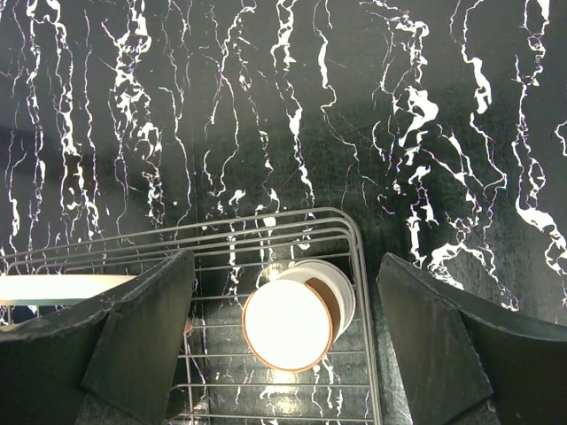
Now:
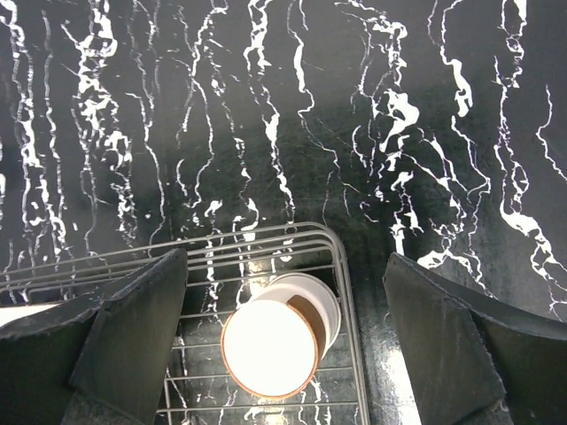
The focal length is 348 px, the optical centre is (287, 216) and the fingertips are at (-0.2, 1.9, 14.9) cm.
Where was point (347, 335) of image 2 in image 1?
[361, 321]
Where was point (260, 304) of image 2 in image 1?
[280, 283]
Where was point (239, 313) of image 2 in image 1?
[259, 291]
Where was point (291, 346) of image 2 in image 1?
[307, 323]
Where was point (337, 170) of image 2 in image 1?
[356, 163]
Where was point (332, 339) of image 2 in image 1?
[346, 323]
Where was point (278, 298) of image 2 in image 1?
[297, 279]
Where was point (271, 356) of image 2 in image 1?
[288, 332]
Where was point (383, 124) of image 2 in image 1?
[402, 120]
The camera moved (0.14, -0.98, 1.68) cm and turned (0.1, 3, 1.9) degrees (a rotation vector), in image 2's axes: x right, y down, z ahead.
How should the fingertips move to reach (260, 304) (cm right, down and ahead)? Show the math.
Match in image 1: (280, 283)
Lens distortion: small
With the camera's turn undone = (280, 283) rotated by (-0.1, -3, -1.9) degrees = (264, 284)
Parallax in y = 284 − 304 = -20 px
Pixels from centre = 284 − 216 = 68 px
Depth = (focal length × move down − pixels from centre × move ahead) ÷ parallax = (348 × (-0.98) − 68 × 1.68) ÷ (-20) = (-341.04 − 114.24) ÷ (-20) = -455.28 ÷ (-20) = 22.8 cm
Right of the camera = (x − centre x) × depth ÷ focal length = (260 − 287) × 22.8 ÷ 348 = -1.8 cm
Down from the camera = (y − centre y) × depth ÷ focal length = (304 − 216) × 22.8 ÷ 348 = 5.8 cm
From the fingertips = (right, down, depth) − fingertips = (-1.8, 5.8, 22.8) − (-0.2, 1.9, 14.9) = (-1.6, 3.9, 7.9) cm
Between the fingers? no
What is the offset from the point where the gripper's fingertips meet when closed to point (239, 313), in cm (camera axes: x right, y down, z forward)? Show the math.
Match in image 1: (259, 291)
Lens distortion: small
With the camera's turn undone = (259, 291) rotated by (-0.1, -3, -1.9) degrees = (243, 293)
Parallax in y = 293 − 313 = -20 px
Pixels from centre = 293 − 216 = 77 px
Depth = (focal length × move down − pixels from centre × move ahead) ÷ parallax = (348 × (-0.98) − 77 × 1.68) ÷ (-20) = (-341.04 − 129.36) ÷ (-20) = -470.4 ÷ (-20) = 23.5 cm
Right of the camera = (x − centre x) × depth ÷ focal length = (239 − 287) × 23.5 ÷ 348 = -3.2 cm
Down from the camera = (y − centre y) × depth ÷ focal length = (313 − 216) × 23.5 ÷ 348 = 6.6 cm
From the fingertips = (right, down, depth) − fingertips = (-3.2, 6.6, 23.5) − (-0.2, 1.9, 14.9) = (-3.0, 4.7, 8.6) cm
Between the fingers? no
